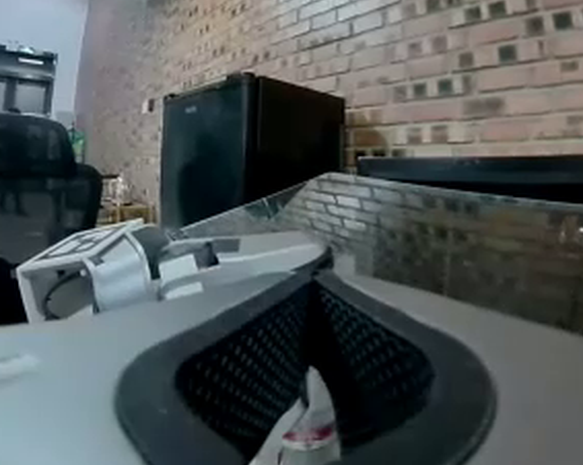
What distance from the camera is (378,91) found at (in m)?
0.785

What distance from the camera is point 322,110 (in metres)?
0.756

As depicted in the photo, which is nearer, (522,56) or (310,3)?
(522,56)

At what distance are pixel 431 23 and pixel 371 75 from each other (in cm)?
22.5

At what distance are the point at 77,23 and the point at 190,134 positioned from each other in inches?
239.19

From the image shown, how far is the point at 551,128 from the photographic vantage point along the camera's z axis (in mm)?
503

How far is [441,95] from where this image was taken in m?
0.658

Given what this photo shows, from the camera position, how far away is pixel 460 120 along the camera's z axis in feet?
2.105

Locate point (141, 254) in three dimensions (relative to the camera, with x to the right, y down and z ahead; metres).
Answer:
(-0.085, 0.016, 0.178)

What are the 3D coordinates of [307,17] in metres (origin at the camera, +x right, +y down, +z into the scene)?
(0.049, -0.743, 0.909)

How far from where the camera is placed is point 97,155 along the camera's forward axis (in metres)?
3.872

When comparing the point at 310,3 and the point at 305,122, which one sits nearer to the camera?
the point at 305,122

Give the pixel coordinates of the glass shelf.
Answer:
(481, 233)

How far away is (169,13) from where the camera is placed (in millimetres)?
1811

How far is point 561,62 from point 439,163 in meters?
0.446

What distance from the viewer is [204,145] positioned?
690mm

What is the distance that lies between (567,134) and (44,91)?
281.30 inches

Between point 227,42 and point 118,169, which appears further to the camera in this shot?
point 118,169
